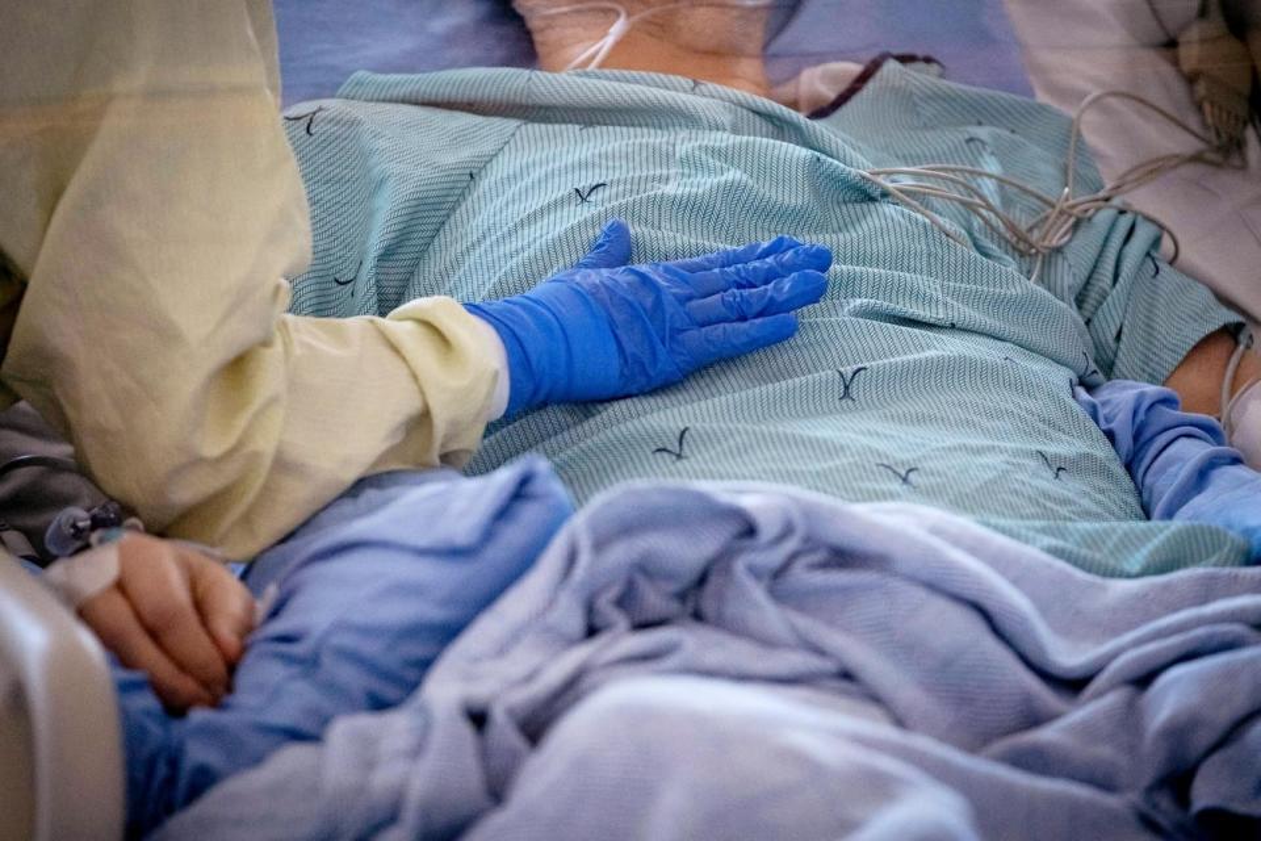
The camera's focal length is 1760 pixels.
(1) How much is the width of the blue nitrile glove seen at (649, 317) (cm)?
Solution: I'd put it at 10.3 centimeters.
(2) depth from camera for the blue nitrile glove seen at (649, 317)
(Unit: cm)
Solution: Somewhere near 105.6 centimeters.
